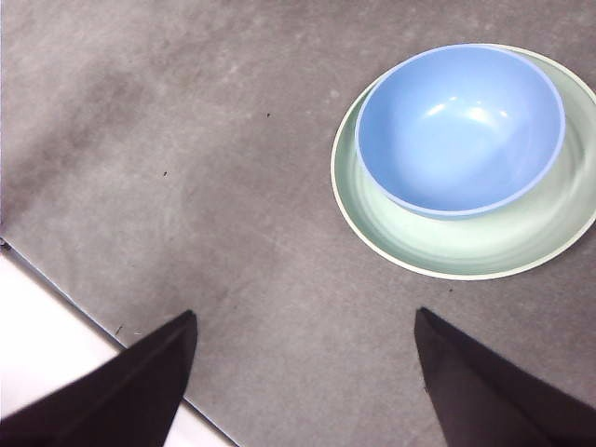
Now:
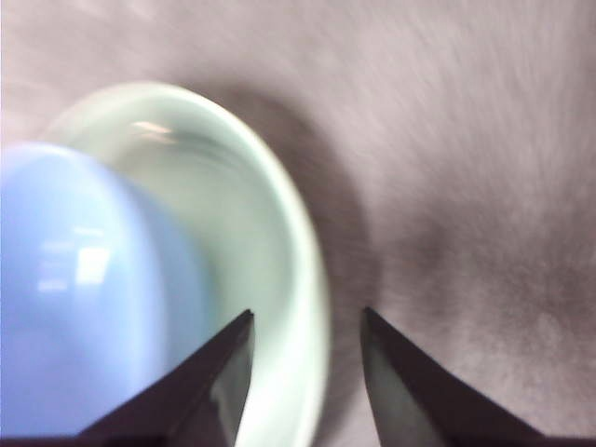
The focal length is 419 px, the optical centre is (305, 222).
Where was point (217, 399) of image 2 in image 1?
on the gripper
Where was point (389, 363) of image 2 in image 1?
on the gripper
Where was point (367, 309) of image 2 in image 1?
on the gripper
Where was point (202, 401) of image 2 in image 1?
on the gripper
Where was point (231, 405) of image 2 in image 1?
on the gripper
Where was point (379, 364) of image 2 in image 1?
on the gripper
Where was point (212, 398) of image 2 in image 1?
on the gripper
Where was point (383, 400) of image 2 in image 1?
on the gripper
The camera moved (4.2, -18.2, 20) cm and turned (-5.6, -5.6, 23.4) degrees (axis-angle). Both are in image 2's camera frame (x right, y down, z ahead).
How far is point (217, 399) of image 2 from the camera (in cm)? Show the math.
Same point in image 1: it moves with the camera, so can't triangulate
Estimated depth ≈ 8.7 cm
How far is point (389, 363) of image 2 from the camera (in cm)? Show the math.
Same point in image 1: it moves with the camera, so can't triangulate
Estimated depth ≈ 9.0 cm
